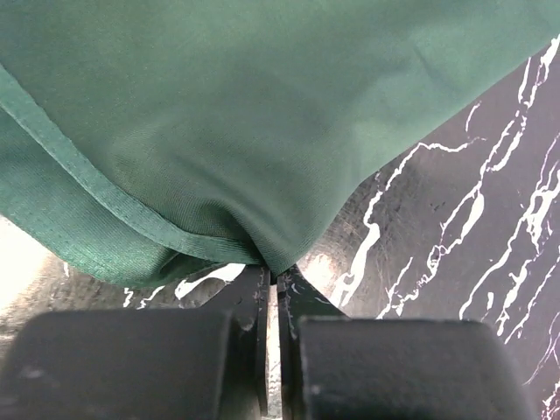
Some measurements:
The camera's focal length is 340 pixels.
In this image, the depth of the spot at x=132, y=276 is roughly 14 cm.
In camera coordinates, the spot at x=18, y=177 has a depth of 12 cm.
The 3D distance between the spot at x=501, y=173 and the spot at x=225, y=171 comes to 16 cm.
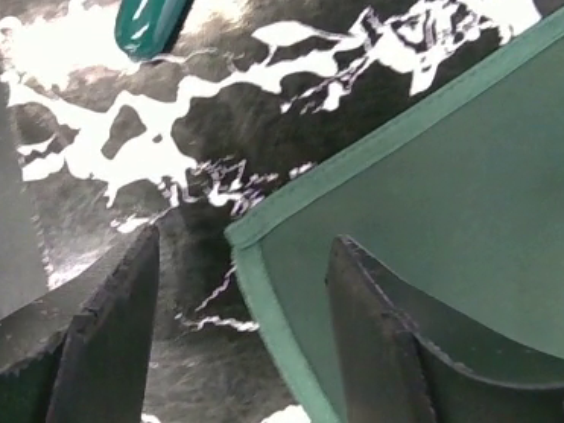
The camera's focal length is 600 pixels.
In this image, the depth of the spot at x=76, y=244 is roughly 18 cm.
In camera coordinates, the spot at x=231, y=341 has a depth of 18 cm.
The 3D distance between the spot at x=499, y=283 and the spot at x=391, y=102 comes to 6 cm.
